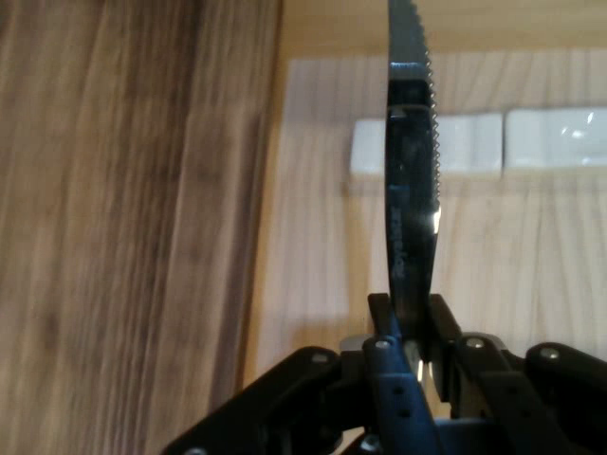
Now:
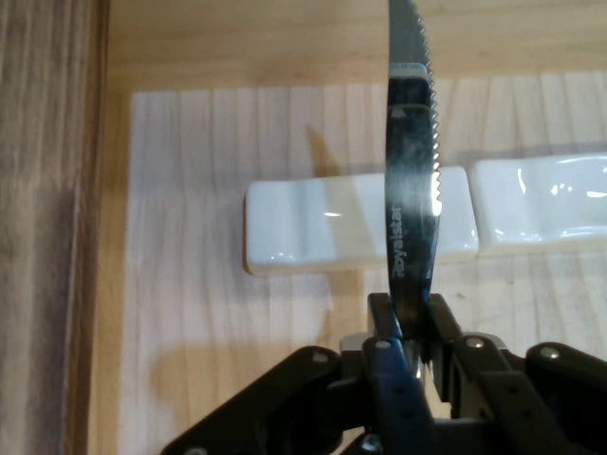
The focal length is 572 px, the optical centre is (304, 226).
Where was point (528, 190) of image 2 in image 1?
[544, 131]
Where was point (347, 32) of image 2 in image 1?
[425, 23]
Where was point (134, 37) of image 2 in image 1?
[292, 27]
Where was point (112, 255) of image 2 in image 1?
[269, 163]
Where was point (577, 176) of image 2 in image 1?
[577, 123]
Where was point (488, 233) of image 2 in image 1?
[510, 159]
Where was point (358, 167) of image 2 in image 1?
hidden
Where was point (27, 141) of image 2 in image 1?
[239, 89]
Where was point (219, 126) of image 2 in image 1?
[341, 82]
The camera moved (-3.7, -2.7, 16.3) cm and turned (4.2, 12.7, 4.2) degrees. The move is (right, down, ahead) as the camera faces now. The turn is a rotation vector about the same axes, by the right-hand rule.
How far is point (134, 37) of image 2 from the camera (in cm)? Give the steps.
Same point in image 1: (292, 27)
Lens distortion: small
With the camera's turn undone = (292, 27) rotated by (-4.2, -12.7, -4.2) degrees = (151, 74)
Shift in y = 74 - 37 = 37 px
Pixels from centre = 74 - 226 = -152 px
Depth = (focal length * move down - pixels from centre * move ahead) / shift = (572 * (-2.7) - (-152) * 16.3) / 37 = (-1544.4 - (-2477.6)) / 37 = 933.2 / 37 = 25.2 cm
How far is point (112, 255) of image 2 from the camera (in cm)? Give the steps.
Same point in image 1: (269, 163)
Lens distortion: small
With the camera's turn undone = (269, 163) rotated by (-4.2, -12.7, -4.2) degrees = (135, 211)
Shift in y = 211 - 255 = -44 px
Pixels from centre = 211 - 226 = -15 px
Depth = (focal length * move down - pixels from centre * move ahead) / shift = (572 * (-2.7) - (-15) * 16.3) / (-44) = (-1544.4 - (-244.5)) / (-44) = -1299.9 / (-44) = 29.5 cm
